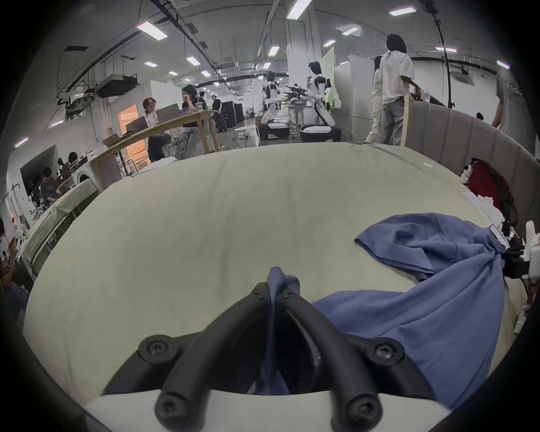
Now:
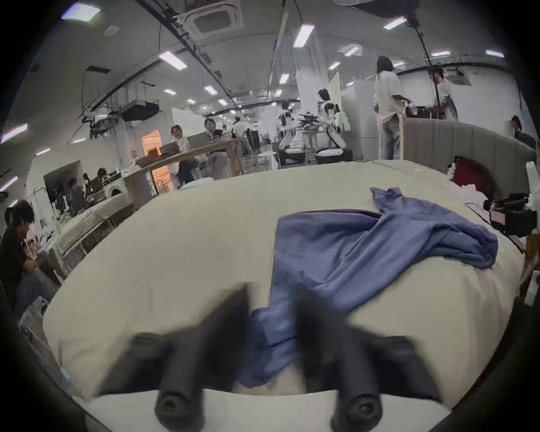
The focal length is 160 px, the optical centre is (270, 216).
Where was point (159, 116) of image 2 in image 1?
[137, 90]
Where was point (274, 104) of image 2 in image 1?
[261, 77]
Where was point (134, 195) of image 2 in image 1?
[100, 180]
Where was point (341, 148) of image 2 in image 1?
[329, 126]
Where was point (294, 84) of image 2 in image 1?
[284, 58]
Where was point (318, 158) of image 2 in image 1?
[303, 134]
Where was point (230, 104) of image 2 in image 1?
[214, 76]
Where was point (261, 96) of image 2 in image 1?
[248, 69]
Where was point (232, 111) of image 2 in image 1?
[216, 84]
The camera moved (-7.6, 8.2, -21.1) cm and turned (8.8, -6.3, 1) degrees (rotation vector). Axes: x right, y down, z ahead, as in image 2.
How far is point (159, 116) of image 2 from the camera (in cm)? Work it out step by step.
Same point in image 1: (137, 90)
Lens distortion: too large to triangulate
Depth by eye ≈ 482.9 cm
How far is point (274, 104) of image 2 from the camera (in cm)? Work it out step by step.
Same point in image 1: (261, 77)
Lens distortion: too large to triangulate
Depth by eye ≈ 679.2 cm
